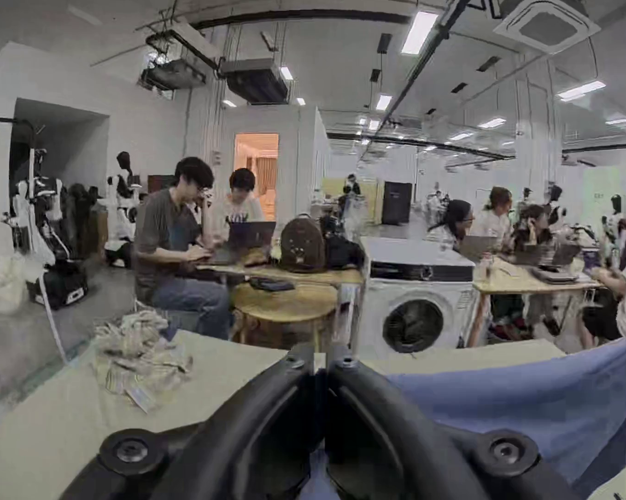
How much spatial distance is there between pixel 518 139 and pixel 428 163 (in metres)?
2.922

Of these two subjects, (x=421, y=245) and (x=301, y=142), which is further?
(x=301, y=142)

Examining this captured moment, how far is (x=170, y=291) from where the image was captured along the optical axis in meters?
1.294

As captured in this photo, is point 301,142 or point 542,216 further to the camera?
point 301,142

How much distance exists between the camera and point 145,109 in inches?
161.60

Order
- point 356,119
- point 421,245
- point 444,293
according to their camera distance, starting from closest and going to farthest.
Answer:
point 444,293
point 421,245
point 356,119

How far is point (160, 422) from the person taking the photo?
0.527 metres

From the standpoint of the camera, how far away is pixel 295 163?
19.374 feet

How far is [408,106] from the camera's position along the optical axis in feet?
23.132

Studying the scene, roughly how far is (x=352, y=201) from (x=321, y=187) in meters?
1.994

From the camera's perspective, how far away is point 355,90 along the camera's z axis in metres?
6.814

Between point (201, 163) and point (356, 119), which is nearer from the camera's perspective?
point (201, 163)

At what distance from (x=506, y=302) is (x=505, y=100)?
647.0 centimetres

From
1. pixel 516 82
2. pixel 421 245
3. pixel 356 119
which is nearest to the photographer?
pixel 421 245

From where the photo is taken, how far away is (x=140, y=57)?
155.26 inches

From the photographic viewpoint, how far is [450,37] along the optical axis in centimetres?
426.1

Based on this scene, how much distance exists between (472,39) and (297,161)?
17.692 ft

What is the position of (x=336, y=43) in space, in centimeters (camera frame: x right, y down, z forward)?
(61.9, -534.4, 537.4)

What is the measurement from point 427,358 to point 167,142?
20.048 feet

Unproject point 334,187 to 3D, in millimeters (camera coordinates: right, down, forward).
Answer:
(614, -1771, 7259)

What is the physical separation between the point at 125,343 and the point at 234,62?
525.7 centimetres

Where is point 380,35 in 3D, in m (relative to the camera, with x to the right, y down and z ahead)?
(1.673, -5.266, 4.876)

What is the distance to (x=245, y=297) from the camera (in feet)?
5.663
